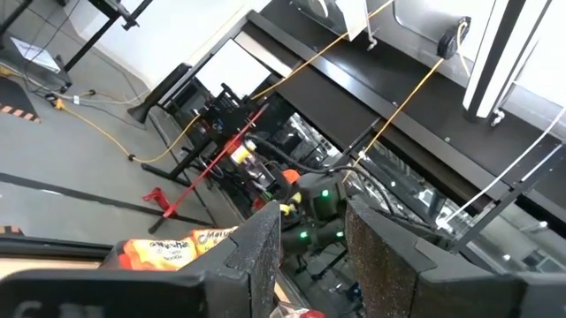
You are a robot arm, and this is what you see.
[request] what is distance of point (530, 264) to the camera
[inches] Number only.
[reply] 111.0
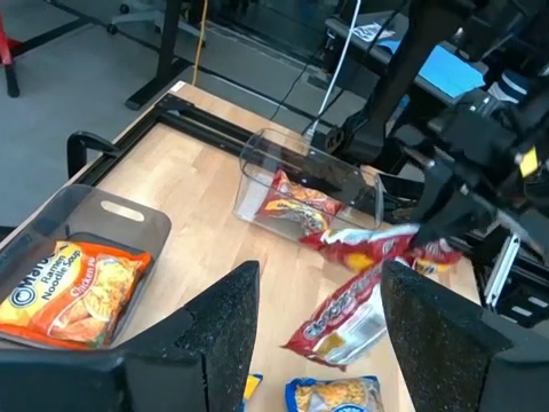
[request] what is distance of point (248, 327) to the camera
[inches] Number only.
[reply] 3.5
